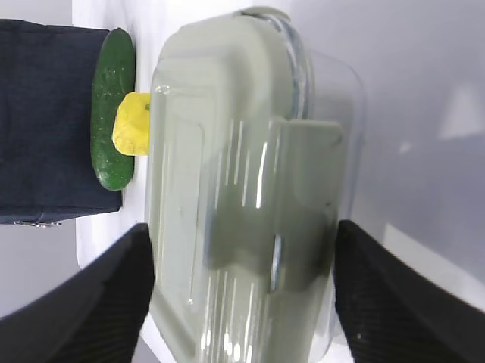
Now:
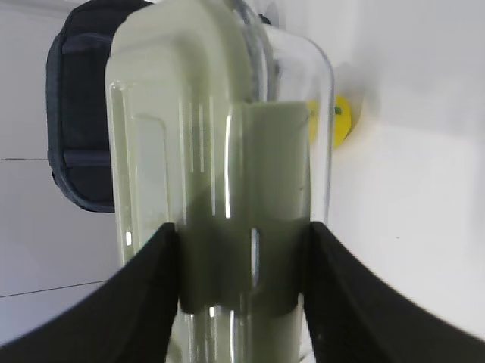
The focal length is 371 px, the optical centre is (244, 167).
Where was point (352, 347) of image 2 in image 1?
on the gripper
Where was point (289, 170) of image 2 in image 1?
moved
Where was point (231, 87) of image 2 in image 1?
moved
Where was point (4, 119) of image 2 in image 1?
out of view
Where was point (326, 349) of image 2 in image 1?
on the gripper
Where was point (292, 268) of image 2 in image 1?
on the gripper
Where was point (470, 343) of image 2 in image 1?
on the gripper
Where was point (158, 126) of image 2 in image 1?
moved
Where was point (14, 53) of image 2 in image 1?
out of view
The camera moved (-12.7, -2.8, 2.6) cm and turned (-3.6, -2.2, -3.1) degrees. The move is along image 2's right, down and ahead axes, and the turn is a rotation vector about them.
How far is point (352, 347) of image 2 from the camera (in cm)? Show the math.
Same point in image 1: it moves with the camera, so can't triangulate
Estimated depth ~ 7.0 cm
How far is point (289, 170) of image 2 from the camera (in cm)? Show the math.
Same point in image 1: it moved, so can't triangulate
Estimated depth ~ 9.3 cm
